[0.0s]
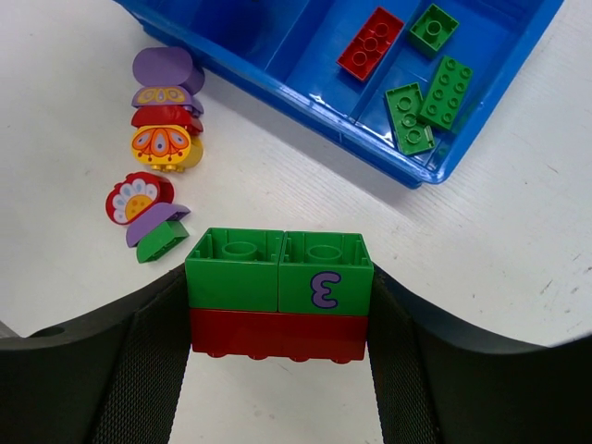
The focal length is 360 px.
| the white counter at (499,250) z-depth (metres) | 0.343 |
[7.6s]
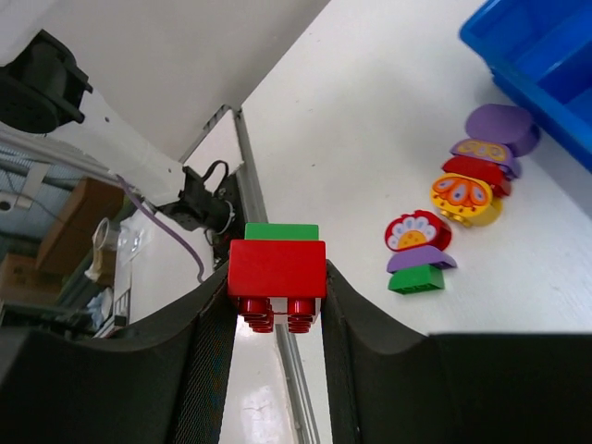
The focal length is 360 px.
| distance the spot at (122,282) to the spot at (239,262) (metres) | 1.024 |
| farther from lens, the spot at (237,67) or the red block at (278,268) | spot at (237,67) |
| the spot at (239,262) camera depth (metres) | 0.118 |
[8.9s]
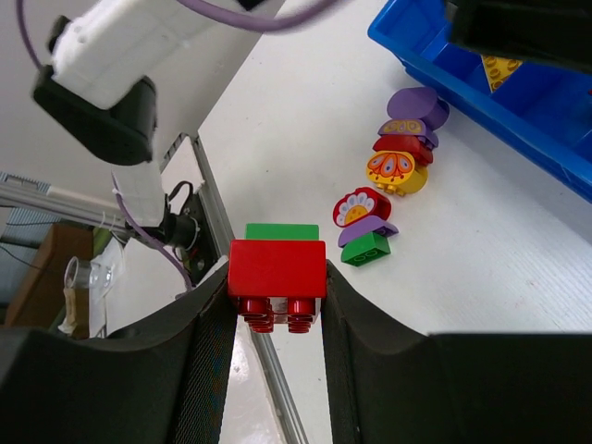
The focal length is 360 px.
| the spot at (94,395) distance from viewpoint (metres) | 0.047 |
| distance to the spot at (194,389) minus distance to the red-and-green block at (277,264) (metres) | -0.038 |
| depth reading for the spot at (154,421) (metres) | 0.064 |
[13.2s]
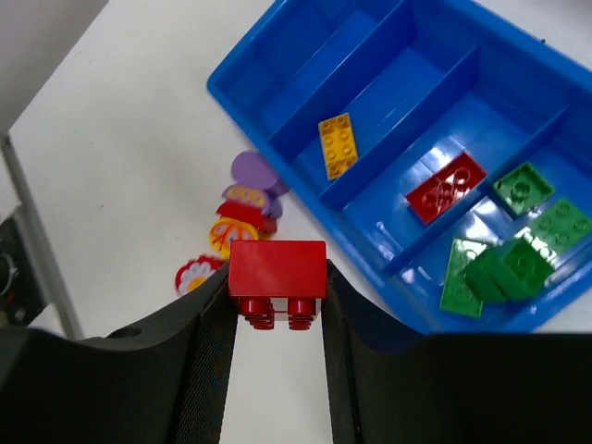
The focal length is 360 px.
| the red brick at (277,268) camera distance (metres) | 0.117 |
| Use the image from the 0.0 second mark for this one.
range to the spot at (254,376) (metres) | 0.375 |
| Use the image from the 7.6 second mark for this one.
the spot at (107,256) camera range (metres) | 2.211 |
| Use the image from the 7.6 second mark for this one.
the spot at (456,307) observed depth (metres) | 0.355 |
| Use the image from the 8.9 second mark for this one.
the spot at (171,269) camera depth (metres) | 0.766 |
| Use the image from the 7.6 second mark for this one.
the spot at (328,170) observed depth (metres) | 0.547 |
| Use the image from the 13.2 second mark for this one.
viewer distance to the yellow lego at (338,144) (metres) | 0.360 |
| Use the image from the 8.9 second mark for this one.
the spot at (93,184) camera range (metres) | 0.920 |
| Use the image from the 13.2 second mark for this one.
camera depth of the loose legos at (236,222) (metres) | 0.386 |
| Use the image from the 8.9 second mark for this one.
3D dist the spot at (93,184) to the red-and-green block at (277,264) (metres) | 0.960 |
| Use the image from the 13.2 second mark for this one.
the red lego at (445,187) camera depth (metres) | 0.312 |
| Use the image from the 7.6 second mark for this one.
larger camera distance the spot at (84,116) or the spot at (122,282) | spot at (122,282) |
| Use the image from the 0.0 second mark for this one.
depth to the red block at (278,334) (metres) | 0.128 |
